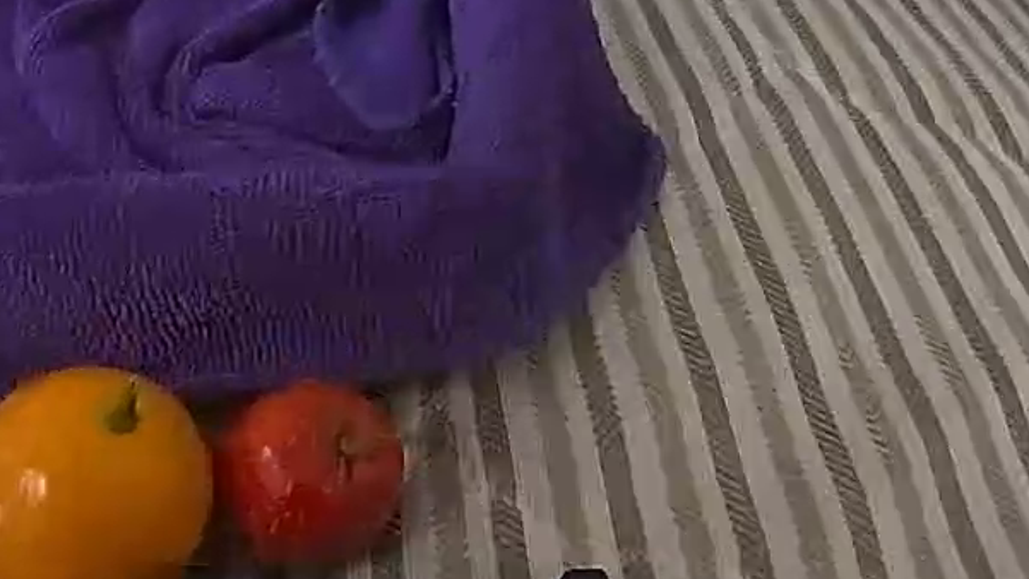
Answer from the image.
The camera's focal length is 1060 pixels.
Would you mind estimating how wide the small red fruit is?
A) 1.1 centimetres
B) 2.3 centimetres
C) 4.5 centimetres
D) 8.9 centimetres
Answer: B)
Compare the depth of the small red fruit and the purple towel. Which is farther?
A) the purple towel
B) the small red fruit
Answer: A)
